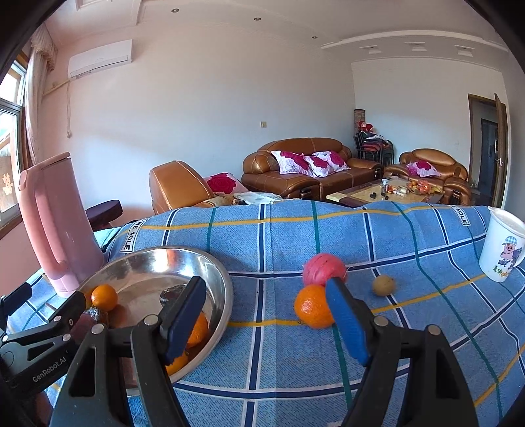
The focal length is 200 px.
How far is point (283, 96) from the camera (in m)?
2.591
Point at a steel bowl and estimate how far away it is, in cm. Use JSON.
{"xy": [216, 279], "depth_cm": 22.3}
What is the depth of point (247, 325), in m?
0.190
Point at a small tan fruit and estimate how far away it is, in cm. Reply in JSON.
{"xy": [383, 285], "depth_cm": 19.4}
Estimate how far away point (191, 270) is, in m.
0.258
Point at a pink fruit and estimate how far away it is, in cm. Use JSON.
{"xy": [323, 269], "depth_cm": 20.1}
